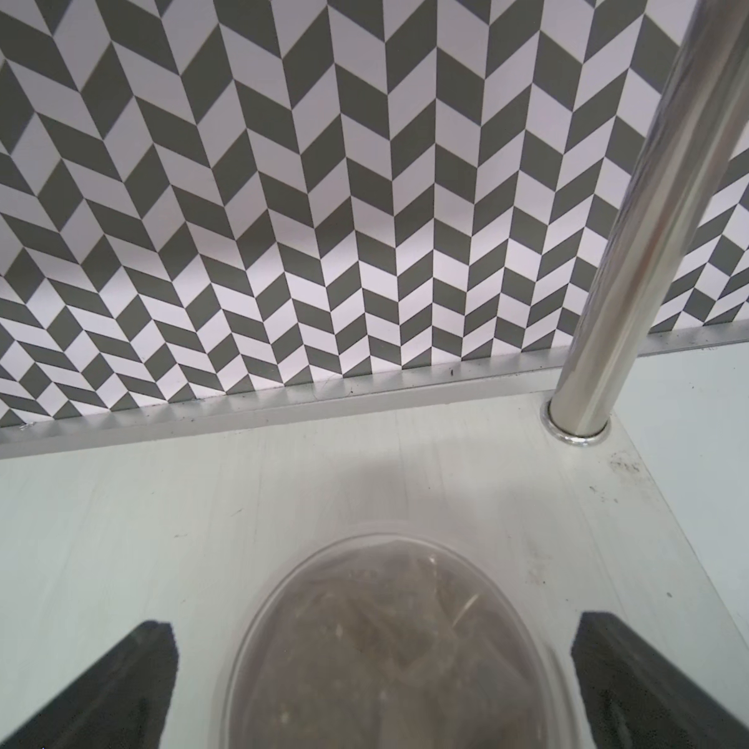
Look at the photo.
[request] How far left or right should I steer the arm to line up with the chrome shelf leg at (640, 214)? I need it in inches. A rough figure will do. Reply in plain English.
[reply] The lateral offset of the chrome shelf leg at (640, 214) from the gripper fingertips is 3 in to the right.
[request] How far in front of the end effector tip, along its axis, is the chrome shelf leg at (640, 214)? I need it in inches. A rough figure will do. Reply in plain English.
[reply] Ignoring sideways offset, the chrome shelf leg at (640, 214) is ahead of the fingertips along the tool axis by 3 in.
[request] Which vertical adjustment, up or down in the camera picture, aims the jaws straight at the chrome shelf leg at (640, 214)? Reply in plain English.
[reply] Per the wrist feed, pointing the jaws at the chrome shelf leg at (640, 214) needs a move up.
